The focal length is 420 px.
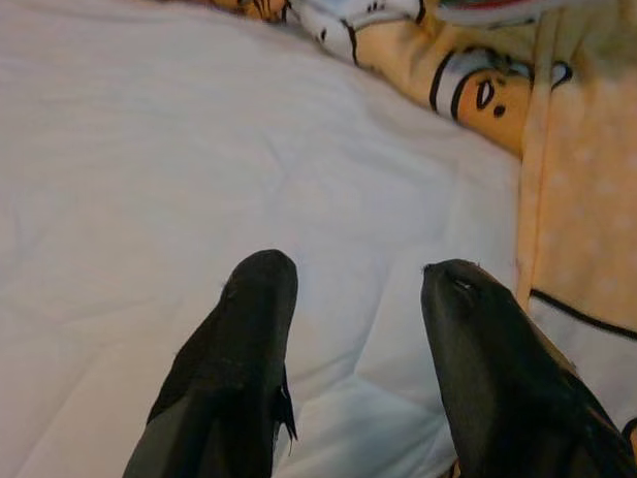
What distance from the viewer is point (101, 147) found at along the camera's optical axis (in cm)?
36.8

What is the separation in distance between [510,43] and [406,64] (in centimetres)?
10.1

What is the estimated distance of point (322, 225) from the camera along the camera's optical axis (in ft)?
1.008

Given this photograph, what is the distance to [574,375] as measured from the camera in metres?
0.064

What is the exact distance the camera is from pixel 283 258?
0.325ft

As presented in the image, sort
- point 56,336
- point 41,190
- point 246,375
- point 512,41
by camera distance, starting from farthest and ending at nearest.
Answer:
point 512,41, point 41,190, point 56,336, point 246,375

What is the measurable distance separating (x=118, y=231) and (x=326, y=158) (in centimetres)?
16.9

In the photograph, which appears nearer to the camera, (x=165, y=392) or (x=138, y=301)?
(x=165, y=392)

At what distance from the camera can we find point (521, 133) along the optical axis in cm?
33.1

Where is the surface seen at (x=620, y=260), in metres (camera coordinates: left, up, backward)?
(-0.202, -0.014, -0.279)

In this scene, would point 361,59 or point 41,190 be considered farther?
point 361,59

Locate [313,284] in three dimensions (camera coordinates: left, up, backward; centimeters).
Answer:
(0.4, -3.1, -28.2)

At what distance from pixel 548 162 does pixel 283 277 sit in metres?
0.286

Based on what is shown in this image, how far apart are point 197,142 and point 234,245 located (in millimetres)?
121

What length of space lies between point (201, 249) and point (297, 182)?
0.091 meters

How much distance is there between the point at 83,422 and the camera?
9.06 inches

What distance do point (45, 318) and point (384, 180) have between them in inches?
9.89

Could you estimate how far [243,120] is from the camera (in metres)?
0.384

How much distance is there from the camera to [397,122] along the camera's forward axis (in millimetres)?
371

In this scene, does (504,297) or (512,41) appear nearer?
(504,297)

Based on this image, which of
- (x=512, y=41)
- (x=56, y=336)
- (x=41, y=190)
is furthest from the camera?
(x=512, y=41)

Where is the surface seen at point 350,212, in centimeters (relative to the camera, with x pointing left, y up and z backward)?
(-2.3, 1.9, -31.4)

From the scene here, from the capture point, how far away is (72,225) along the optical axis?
0.312 m
